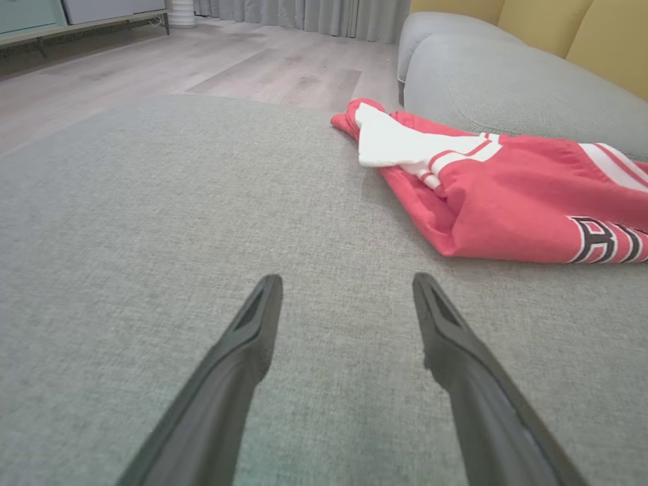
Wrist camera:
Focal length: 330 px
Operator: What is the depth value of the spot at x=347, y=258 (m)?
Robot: 0.175
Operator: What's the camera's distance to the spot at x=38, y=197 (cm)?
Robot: 21.3
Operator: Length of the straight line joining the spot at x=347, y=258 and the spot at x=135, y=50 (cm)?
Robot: 245.0
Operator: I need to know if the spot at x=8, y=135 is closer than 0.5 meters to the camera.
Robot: no
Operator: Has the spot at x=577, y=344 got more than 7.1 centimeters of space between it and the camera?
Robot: yes
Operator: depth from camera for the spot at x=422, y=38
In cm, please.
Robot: 143.6
